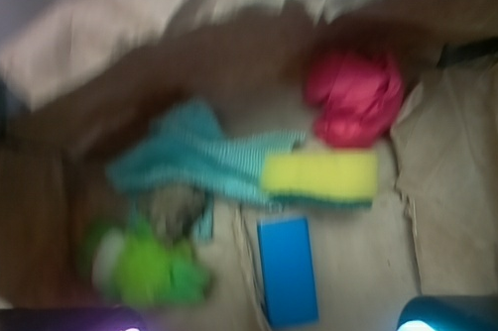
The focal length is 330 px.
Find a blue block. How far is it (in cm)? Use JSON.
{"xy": [289, 271], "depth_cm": 19.0}
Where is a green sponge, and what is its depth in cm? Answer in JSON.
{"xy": [320, 176], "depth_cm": 16.1}
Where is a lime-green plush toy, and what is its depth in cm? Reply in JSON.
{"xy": [147, 263], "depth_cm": 17.6}
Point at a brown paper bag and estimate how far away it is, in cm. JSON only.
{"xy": [479, 168], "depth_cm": 20.2}
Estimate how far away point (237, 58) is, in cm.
17.1
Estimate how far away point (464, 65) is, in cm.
19.2
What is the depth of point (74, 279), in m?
0.186
